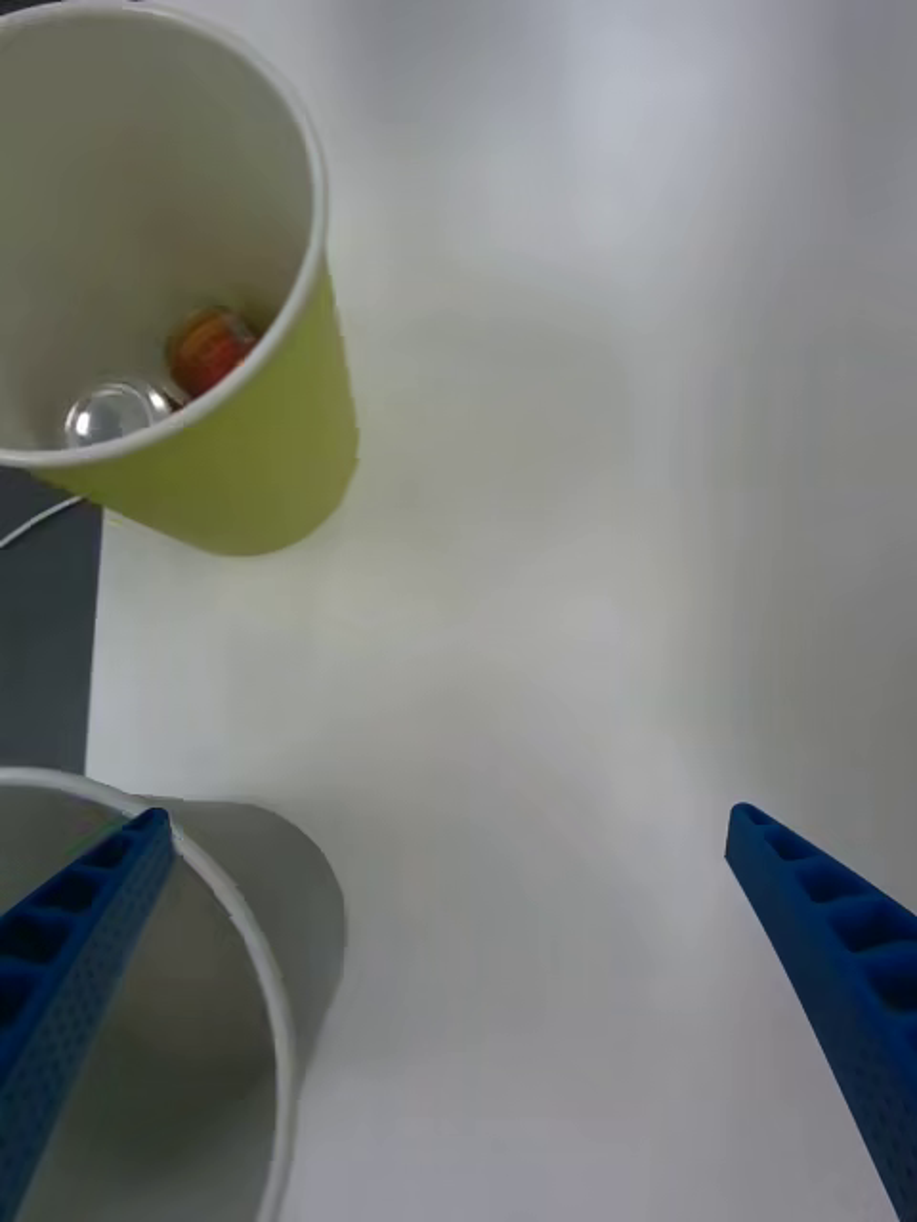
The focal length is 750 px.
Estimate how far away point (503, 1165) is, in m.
0.429
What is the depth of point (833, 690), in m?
0.480
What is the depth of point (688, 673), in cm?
48.5
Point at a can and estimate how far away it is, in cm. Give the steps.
Location: (209, 348)
Opposite edges: (172, 376), (241, 321)
Size in the image = √((241 - 172)² + (376 - 321)²) = 88 px
Actual size ≈ 5.7 cm
Distance = focal length × actual size / size in the image = 750 × 5.7 / 88 = 48.6 cm
